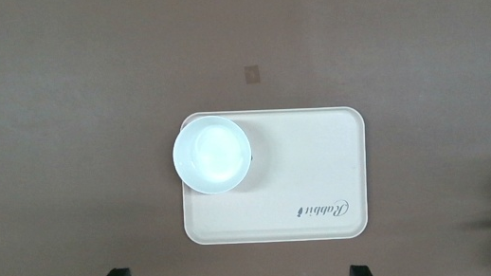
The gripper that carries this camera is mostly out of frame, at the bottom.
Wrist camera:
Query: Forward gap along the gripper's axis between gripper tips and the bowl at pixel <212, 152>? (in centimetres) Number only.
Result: 43.4
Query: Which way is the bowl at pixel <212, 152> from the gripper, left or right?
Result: left
